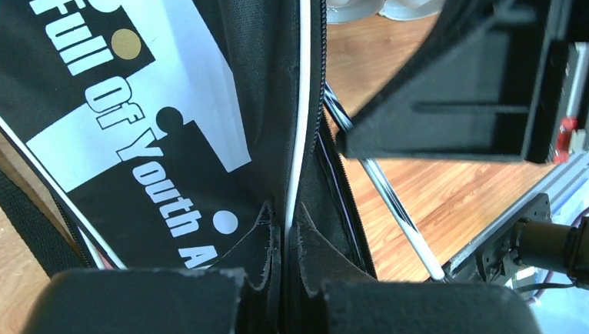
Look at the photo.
Find the real distance, not the image one, between pixel column 37, row 322 and pixel column 48, row 132. Measure in m. Return JSON.
=> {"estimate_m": 0.178}
Camera distance of pixel column 48, row 132 (m)? Return JSON.
=> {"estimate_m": 0.170}
How far is pixel column 342, row 59 from me, looking through this camera (m)? Return JSON.
=> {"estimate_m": 0.299}
Quick one: depth of pixel column 253, row 251 (m)? Return JSON.
=> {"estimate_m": 0.090}
Is pixel column 414, row 31 nearer the camera than pixel column 395, row 132 is? Return JSON.
=> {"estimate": false}
between pixel column 465, row 80 and pixel column 37, row 322 which is further from camera
Return JSON.
=> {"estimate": "pixel column 465, row 80"}
